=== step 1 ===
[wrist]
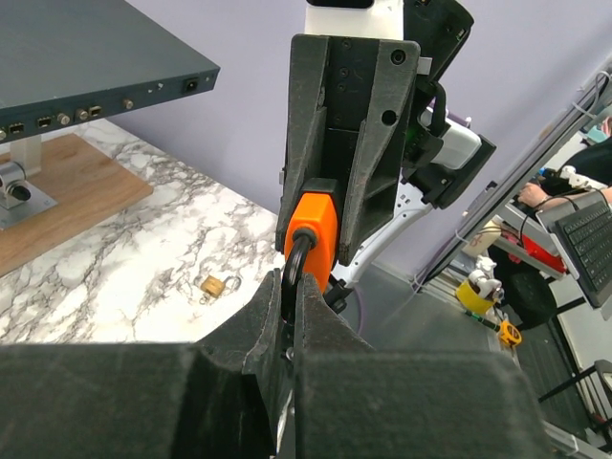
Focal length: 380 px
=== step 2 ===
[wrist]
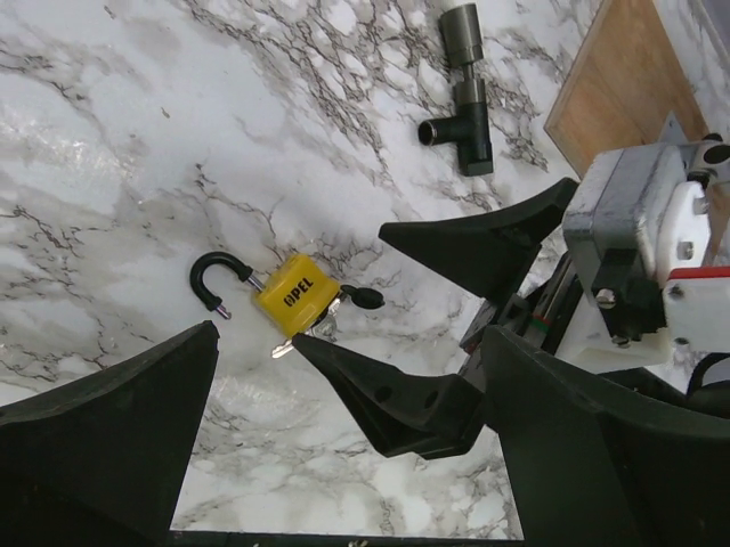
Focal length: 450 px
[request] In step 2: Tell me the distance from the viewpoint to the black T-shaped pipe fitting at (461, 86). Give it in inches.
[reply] 13.9 in
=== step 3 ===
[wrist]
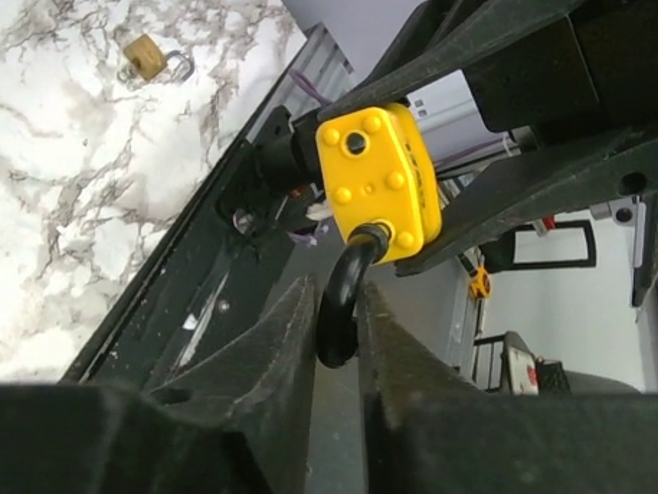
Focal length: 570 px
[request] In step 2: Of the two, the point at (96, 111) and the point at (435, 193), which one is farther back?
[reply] the point at (435, 193)
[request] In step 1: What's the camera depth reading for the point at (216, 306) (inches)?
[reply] 26.4 in
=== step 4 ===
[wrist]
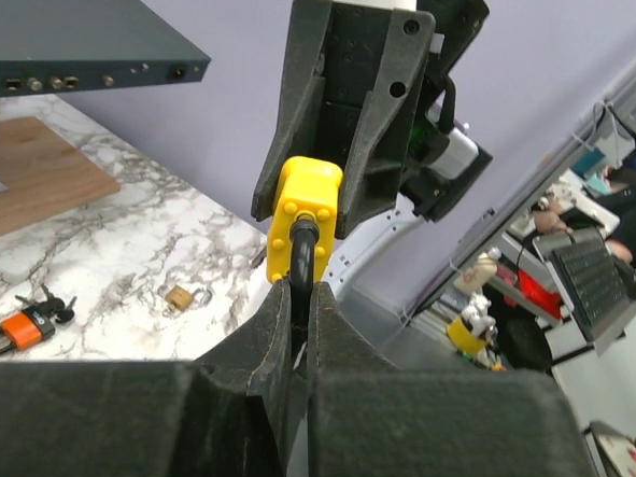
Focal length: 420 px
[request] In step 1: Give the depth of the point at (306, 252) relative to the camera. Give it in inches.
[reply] 5.8 in
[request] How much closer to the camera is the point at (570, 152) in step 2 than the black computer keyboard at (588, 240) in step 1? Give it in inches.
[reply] 7.2 in
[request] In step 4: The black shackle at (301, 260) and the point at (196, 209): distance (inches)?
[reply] 30.7 in
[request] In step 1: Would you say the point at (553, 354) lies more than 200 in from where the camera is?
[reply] no
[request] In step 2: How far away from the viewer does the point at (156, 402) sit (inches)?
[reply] 4.2 in
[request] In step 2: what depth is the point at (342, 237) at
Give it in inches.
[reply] 12.9 in
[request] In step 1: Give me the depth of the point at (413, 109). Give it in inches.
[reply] 12.6 in
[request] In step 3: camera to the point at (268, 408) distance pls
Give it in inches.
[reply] 2.9 in
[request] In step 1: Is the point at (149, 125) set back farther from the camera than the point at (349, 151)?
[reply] yes
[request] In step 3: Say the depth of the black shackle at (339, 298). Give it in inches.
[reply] 5.3 in
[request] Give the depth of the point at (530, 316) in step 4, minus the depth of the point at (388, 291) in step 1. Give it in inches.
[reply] 32.0 in
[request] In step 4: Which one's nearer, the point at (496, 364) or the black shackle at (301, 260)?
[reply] the black shackle at (301, 260)
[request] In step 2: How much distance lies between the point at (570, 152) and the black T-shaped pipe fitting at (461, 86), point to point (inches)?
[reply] 6.7 in
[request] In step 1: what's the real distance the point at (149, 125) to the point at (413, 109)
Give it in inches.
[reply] 31.3 in
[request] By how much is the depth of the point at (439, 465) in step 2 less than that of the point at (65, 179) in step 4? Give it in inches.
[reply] 12.5 in
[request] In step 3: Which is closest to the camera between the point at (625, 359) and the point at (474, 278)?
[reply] the point at (474, 278)
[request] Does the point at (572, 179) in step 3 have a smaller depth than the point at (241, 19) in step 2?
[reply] yes
